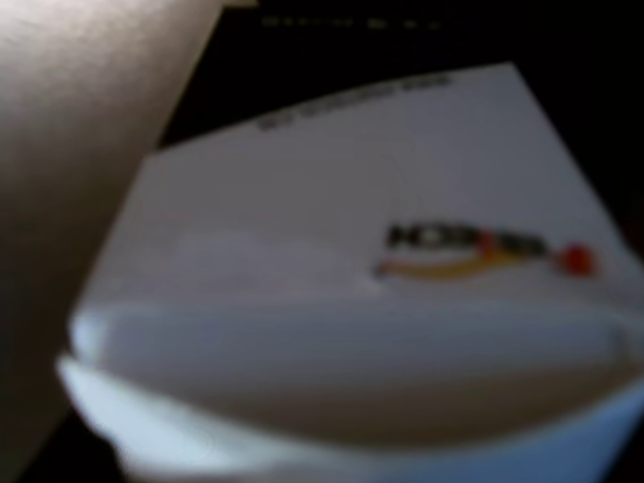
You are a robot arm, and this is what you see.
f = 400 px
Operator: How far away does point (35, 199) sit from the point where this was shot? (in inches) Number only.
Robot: 3.8
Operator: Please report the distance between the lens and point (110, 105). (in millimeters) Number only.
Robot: 87
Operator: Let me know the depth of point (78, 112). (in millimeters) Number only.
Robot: 86
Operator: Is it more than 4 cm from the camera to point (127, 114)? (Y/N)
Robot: Y.
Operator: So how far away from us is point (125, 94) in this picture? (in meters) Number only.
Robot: 0.086
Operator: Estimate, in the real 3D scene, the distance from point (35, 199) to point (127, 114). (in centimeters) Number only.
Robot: 3.5
